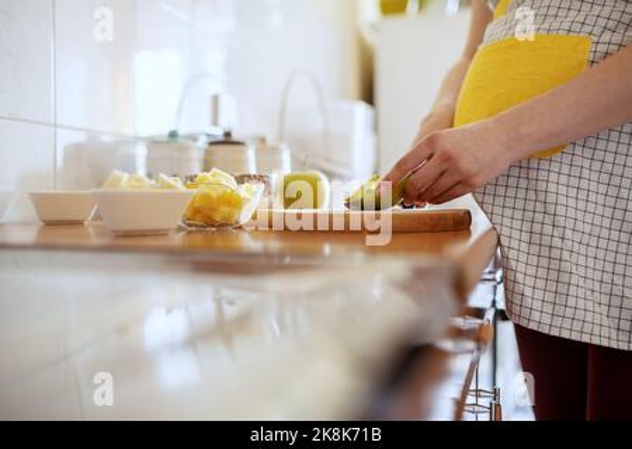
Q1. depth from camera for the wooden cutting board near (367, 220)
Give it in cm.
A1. The depth is 117.5 cm.

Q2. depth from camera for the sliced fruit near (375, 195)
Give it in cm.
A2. The depth is 129.3 cm.

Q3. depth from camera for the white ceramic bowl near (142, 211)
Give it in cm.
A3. The depth is 108.2 cm.

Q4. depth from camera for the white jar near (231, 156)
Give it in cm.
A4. The depth is 177.7 cm.

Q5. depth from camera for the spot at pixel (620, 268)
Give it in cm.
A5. The depth is 133.0 cm.

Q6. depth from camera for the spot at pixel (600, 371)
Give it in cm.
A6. The depth is 142.2 cm.

